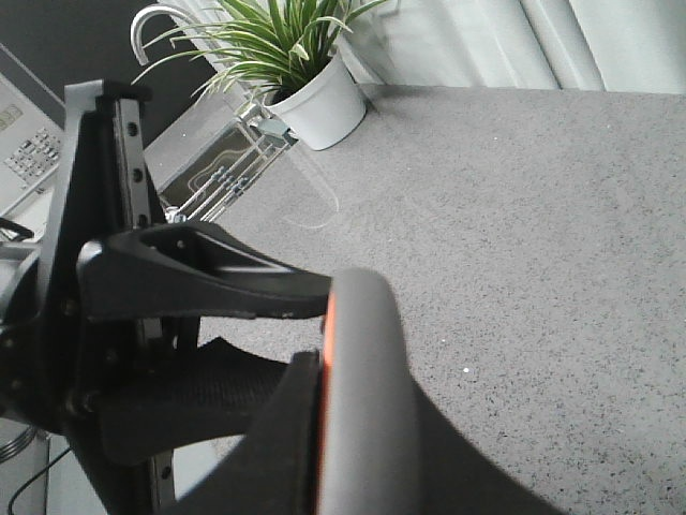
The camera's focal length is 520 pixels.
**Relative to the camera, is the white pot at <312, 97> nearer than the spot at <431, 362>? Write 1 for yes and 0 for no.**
0

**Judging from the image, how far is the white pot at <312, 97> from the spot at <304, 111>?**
About 3.1 centimeters

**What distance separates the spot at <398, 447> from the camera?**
About 7.5 centimeters

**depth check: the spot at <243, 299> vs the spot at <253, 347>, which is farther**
The spot at <253, 347>

